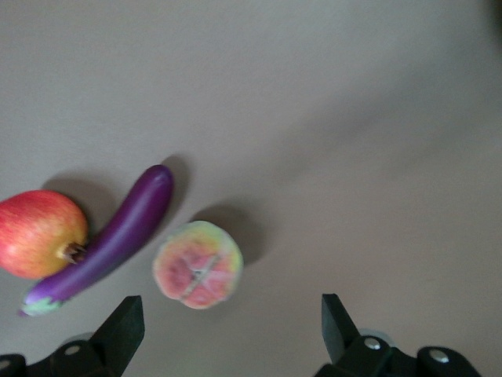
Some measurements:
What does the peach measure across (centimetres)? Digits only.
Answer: 7.3
